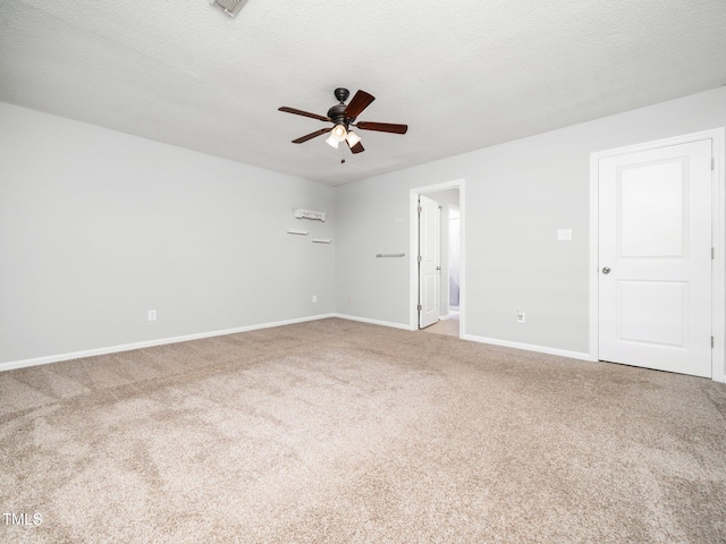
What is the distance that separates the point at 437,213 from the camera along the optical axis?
5.37 meters

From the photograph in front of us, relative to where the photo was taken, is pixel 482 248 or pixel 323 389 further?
pixel 482 248

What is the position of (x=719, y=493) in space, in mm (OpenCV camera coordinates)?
(1539, 957, 1298)

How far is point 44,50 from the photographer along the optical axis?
212 cm

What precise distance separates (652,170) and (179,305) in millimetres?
5451

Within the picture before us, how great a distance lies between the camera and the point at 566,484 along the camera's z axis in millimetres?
1354

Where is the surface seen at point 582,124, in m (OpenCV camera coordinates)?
(2.33, -1.57, 3.19)

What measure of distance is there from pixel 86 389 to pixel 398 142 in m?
3.87

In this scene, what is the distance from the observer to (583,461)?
1513mm

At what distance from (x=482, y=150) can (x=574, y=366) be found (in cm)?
274

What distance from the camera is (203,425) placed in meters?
1.86

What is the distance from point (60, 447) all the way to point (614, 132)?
4.98m

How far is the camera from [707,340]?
2.62m

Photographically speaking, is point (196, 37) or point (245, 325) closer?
point (196, 37)

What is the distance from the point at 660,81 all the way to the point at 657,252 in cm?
146

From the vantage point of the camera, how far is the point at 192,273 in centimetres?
407

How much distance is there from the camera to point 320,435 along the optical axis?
1747 millimetres

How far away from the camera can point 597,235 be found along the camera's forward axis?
3129 millimetres

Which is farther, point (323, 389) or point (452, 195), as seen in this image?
point (452, 195)

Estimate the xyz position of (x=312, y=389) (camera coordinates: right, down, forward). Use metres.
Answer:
(-0.40, 0.94, 2.41)

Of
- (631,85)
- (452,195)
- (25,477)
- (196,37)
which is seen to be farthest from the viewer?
(452,195)

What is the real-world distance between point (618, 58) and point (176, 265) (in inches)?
191

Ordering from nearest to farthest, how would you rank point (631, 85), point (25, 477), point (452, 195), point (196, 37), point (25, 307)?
point (25, 477) < point (196, 37) < point (631, 85) < point (25, 307) < point (452, 195)
